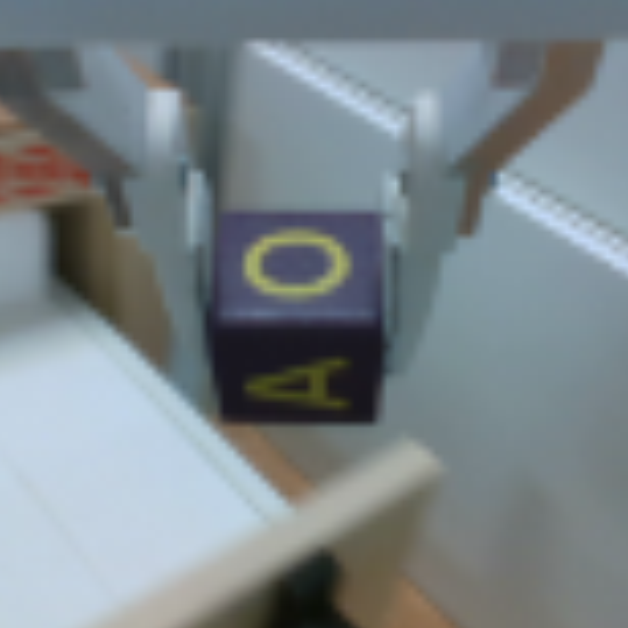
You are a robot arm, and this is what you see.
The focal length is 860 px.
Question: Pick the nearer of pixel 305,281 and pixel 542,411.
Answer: Pixel 305,281

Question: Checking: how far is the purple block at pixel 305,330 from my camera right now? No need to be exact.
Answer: 18 cm

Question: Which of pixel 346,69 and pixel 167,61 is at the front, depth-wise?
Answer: Pixel 346,69

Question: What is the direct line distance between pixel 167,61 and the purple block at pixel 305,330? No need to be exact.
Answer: 35 cm

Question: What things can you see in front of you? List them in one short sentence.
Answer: I can see my gripper fingers, a dark purple block with yellow letters, an open drawer with a white inside, and a grey surface.

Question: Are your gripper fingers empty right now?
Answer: No, they are not empty.

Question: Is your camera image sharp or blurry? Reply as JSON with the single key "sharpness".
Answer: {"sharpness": "blurry"}

